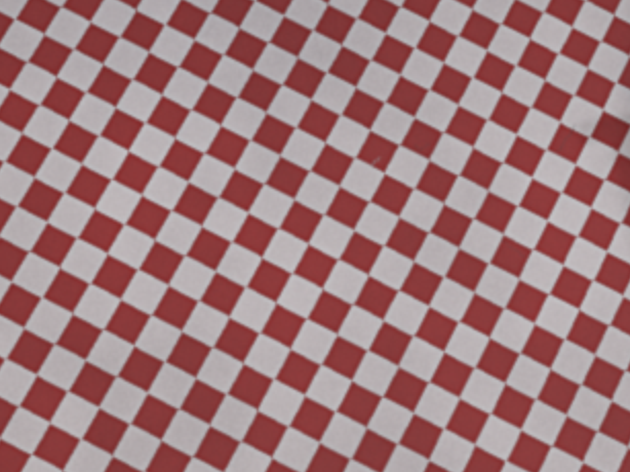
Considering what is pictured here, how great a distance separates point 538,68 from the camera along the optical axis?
0.233 meters

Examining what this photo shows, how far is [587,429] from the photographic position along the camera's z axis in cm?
20.9

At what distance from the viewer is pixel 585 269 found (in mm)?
220

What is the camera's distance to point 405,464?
0.680 feet

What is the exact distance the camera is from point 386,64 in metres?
0.233

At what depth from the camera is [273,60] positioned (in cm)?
23.3

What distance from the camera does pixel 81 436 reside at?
20.9 centimetres

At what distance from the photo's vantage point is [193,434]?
209 millimetres
